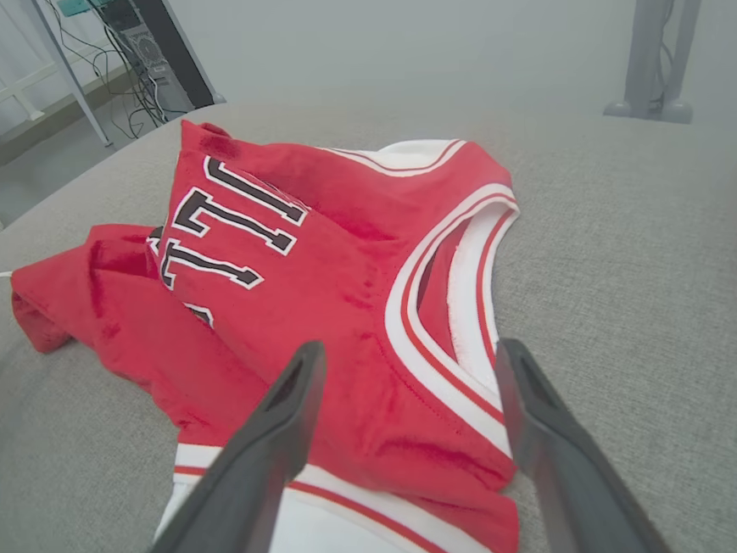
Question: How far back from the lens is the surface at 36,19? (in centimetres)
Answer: Roughly 142.9 cm.

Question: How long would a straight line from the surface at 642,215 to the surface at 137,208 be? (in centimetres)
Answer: That's roughly 42.1 cm.

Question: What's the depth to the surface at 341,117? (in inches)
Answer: Around 18.9 in.

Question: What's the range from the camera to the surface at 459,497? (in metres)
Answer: The depth is 0.135 m.

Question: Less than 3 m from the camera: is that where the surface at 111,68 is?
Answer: Yes.

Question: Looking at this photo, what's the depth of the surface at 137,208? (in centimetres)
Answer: 41.7 cm.

